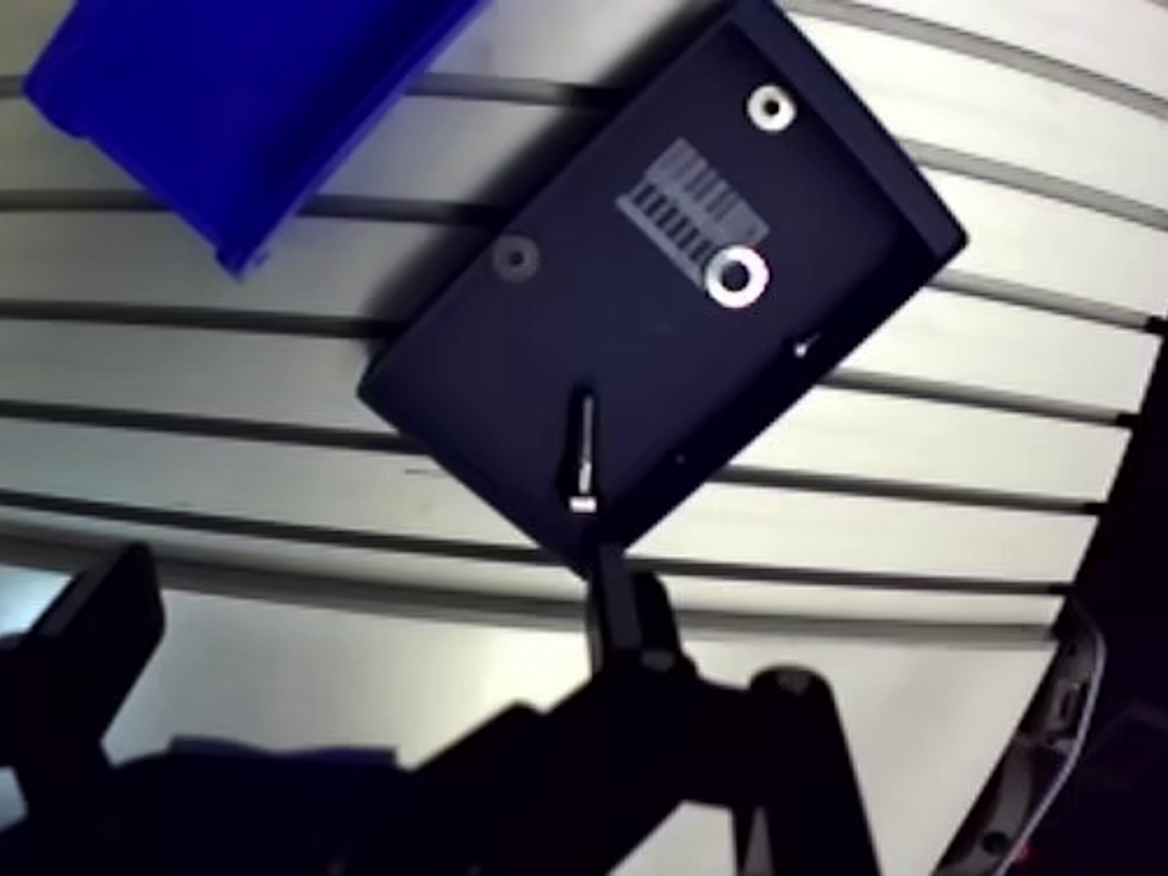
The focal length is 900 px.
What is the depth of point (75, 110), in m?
0.274
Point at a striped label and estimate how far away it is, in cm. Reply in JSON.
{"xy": [679, 206], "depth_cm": 32.2}
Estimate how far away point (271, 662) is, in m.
0.416
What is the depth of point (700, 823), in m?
0.471
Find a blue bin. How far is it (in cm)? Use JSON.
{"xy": [229, 92], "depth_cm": 30.8}
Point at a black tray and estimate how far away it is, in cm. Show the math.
Position in the image: (581, 315)
Edge pixels: (551, 183), (781, 414)
Apparent span = sqrt((781 - 551)^2 + (414 - 183)^2) = 326 px
Real span ≈ 12.5 cm
Distance = focal length * real span / apparent span = 900 * 12.5 / 326 = 34.5 cm
